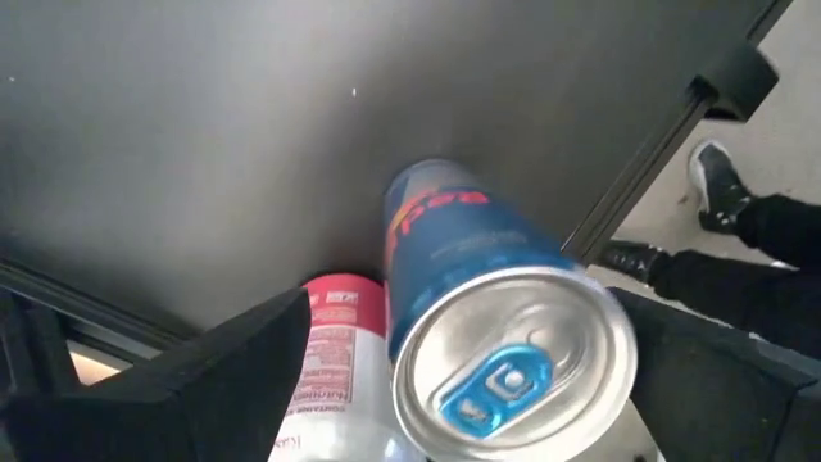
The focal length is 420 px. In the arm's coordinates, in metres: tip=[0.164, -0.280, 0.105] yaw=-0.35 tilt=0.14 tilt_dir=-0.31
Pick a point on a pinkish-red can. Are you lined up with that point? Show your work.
Pinkish-red can: at (336, 353)
Where the gripper would land: (452, 308)
Gap right in the picture ~ -0.033 m
Gap up in the picture ~ -0.031 m
Picture right, in the arm's axes = (cos(yaw), sin(yaw)) = (cos(-0.35), sin(-0.35)) = (0.939, -0.343)
Picture up, in the arm's axes = (-sin(yaw), cos(yaw)) = (0.343, 0.939)
Move = gap right * picture right + gap up * picture up = -0.033 * (0.939, -0.343) + (-0.031) * (0.343, 0.939) = (-0.042, -0.018) m
Goal = tip + move = (0.164, -0.280) + (-0.042, -0.018) = (0.122, -0.298) m
Length of the move = sqrt((-0.042)**2 + (-0.018)**2) = 0.046 m
Lined up (within 0.02 m)? 0.046 >= 0.02, so no
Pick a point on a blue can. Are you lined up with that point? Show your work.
Blue can: at (481, 275)
Where the gripper would land: (452, 308)
Gap right in the picture ~ -0.002 m
Gap up in the picture ~ 0.022 m
Picture right, in the arm's axes = (cos(yaw), sin(yaw)) = (cos(-0.35), sin(-0.35)) = (0.939, -0.343)
Picture up, in the arm's axes = (-sin(yaw), cos(yaw)) = (0.343, 0.939)
Move = gap right * picture right + gap up * picture up = -0.002 * (0.939, -0.343) + 0.022 * (0.343, 0.939) = (0.006, 0.021) m
Goal = tip + move = (0.164, -0.280) + (0.006, 0.021) = (0.170, -0.259) m
Length of the move = sqrt(0.006**2 + 0.021**2) = 0.022 m
Lined up (within 0.02 m)? 0.022 >= 0.02, so no
